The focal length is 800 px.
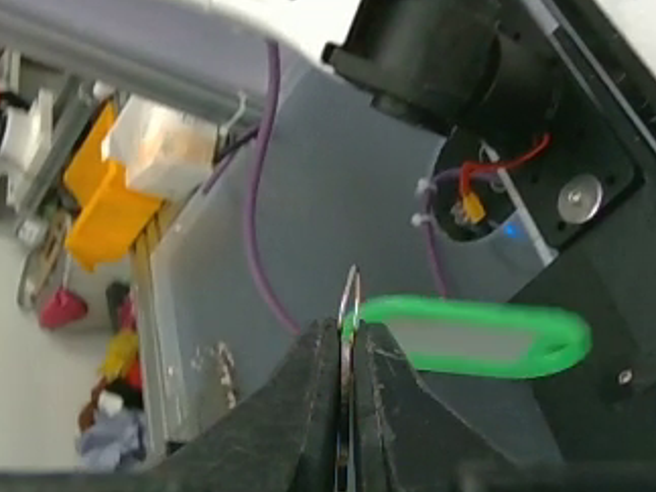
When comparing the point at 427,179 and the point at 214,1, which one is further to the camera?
the point at 427,179

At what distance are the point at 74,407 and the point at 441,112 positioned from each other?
2.446 metres

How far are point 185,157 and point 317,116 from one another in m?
0.184

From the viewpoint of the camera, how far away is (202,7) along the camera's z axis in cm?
44.8

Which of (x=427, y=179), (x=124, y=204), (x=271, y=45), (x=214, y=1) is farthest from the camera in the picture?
(x=124, y=204)

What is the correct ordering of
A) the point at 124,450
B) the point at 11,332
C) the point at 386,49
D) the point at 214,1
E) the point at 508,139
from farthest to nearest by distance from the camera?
the point at 11,332
the point at 124,450
the point at 508,139
the point at 214,1
the point at 386,49

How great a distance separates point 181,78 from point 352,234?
0.248 meters

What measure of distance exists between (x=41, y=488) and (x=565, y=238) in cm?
45.1

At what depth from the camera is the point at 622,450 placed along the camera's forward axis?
0.401 meters

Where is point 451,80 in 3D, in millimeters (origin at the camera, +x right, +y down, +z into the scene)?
(65, -87, 416)

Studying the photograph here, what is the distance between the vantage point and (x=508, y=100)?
460 mm

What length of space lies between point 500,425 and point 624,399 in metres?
0.088

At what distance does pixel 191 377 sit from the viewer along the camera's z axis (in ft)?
2.624

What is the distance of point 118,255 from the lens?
3.317 ft

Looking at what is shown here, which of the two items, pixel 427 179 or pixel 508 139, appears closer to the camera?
pixel 508 139

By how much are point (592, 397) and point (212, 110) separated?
0.497 m

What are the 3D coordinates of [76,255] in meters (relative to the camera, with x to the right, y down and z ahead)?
(-0.309, 0.011, 0.997)

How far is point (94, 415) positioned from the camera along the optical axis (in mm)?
2527

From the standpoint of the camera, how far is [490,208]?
52.0 cm

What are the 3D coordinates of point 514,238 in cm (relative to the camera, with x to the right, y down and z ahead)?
(11.8, -0.5, 50.0)

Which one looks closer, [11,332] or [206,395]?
[206,395]

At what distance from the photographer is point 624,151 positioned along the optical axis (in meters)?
0.439

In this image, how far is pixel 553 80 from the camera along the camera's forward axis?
0.476 metres
